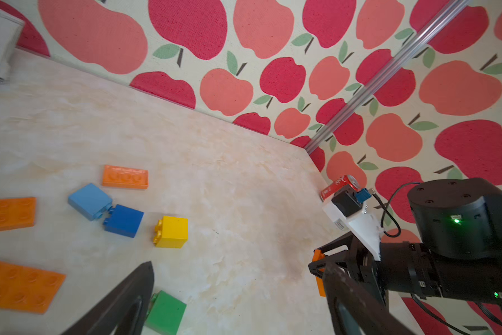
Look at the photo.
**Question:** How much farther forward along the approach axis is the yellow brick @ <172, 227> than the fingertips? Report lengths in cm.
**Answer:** 14.4 centimeters.

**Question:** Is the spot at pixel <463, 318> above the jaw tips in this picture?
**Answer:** No.

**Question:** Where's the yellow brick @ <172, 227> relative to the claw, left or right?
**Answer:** Left.

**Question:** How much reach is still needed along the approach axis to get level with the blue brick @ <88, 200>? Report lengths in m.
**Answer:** 0.141 meters.

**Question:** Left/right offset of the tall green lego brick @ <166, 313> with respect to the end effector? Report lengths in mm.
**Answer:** 86 millimeters left.

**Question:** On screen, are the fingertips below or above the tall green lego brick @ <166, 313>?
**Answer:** Above.

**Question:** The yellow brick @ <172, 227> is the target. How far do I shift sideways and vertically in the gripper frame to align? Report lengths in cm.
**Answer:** 9.7 centimeters left, then 11.5 centimeters down.

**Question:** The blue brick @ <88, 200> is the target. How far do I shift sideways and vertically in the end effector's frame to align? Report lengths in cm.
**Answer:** 20.0 centimeters left, then 6.6 centimeters down.

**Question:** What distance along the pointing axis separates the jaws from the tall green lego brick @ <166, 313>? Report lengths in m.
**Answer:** 0.063 meters.

